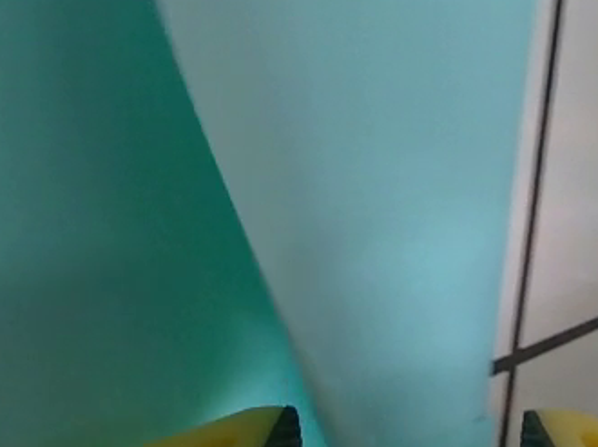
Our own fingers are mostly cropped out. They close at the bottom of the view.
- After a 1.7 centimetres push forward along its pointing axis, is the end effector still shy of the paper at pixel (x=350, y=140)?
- yep
